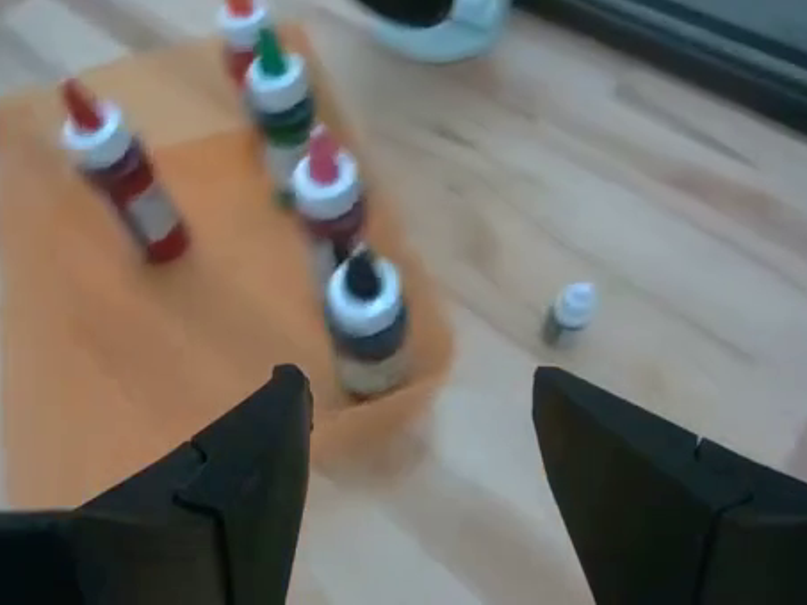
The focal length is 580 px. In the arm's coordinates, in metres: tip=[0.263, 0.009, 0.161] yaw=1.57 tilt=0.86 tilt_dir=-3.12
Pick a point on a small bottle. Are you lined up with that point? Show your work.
Small bottle: pixel (107, 152)
Where the gripper would land if lowered straight down: (403, 519)
Gap right in the picture ~ -0.138 m
Gap up in the picture ~ 0.153 m
Picture right, in the arm's axes = (cos(yaw), sin(yaw)) = (cos(1.57), sin(1.57)) = (0.001, 1.000)
Picture up, in the arm's axes = (-sin(yaw), cos(yaw)) = (-1.000, 0.001)
Move = gap right * picture right + gap up * picture up = -0.138 * (0.001, 1.000) + 0.153 * (-1.000, 0.001) = (-0.153, -0.138) m
Goal = tip + move = (0.263, 0.009) + (-0.153, -0.138) = (0.110, -0.129) m
Distance to move = sqrt((-0.153)**2 + (-0.138)**2) = 0.206 m
Lined up (within 0.02 m)? 0.206 >= 0.02, so no
